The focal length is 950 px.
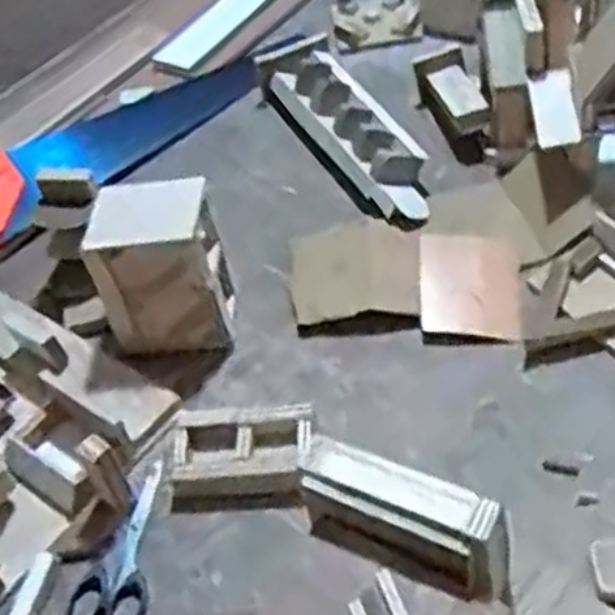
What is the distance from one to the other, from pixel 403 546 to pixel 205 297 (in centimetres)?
30.9

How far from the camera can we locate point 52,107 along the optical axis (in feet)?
3.797

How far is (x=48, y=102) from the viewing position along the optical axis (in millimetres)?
1157

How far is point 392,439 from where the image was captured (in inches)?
31.26

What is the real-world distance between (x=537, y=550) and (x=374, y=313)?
25.9 centimetres

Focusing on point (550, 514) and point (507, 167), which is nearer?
point (550, 514)

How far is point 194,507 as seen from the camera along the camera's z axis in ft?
2.600

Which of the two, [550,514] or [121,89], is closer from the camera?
[550,514]

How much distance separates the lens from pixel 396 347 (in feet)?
2.794

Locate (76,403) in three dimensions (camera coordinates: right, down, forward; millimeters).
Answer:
(-195, 80, 835)

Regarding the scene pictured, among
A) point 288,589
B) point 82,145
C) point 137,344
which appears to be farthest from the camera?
point 82,145

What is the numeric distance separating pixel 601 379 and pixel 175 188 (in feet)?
1.312

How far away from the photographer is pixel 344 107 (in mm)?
1020

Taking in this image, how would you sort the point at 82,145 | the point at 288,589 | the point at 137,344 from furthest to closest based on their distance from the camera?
the point at 82,145 > the point at 137,344 > the point at 288,589

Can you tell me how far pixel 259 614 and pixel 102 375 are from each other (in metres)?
0.311

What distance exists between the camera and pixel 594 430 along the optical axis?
77.0 centimetres

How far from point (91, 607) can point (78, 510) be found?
8.2cm

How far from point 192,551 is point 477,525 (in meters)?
0.253

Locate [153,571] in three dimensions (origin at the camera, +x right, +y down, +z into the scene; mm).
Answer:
(-118, 204, 770)

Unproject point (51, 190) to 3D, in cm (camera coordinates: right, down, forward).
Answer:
(-24.3, -11.2, 92.1)

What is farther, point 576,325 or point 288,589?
point 576,325

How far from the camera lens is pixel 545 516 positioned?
733 mm

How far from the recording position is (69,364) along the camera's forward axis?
0.890 m
